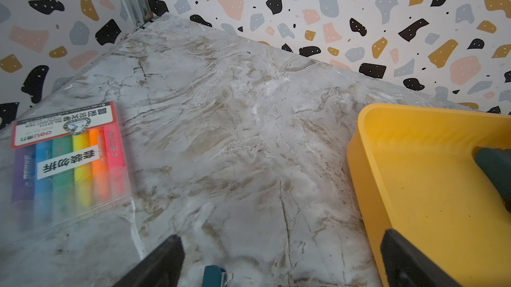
I want to know the distance between the gripper fingertips and the rainbow highlighter packet. (in centimetres) ~23.2 centimetres
